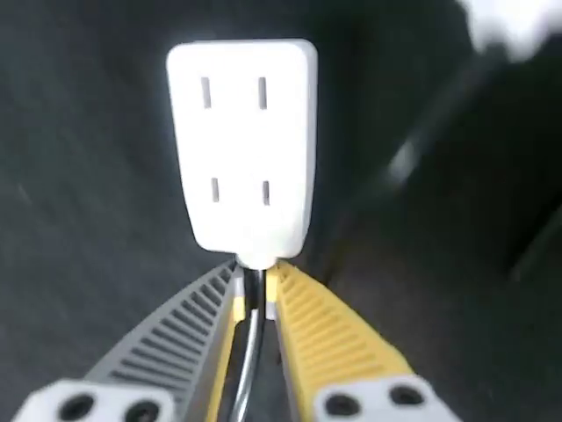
Q1. How far is pixel (479, 212) from me, looking through this camera? Round it. Don't use digits.
A1. five inches

Q2. More than 3 inches between the camera and pixel (92, 100)?
A2. yes

Q3. Am I right that pixel (85, 134) is closer to the camera than pixel (272, 143), or not?
A3. no

Q4. Is the distance from the camera to pixel (98, 67) greater than the distance to pixel (75, 236)?
A4. no

Q5. What's the distance to pixel (122, 76) from the camera position? Round it. Don't use digits.
A5. four inches

Q6. What is the direct line distance between pixel (75, 236) and pixel (122, 76)? Round it. Don't use digits.
A6. two inches

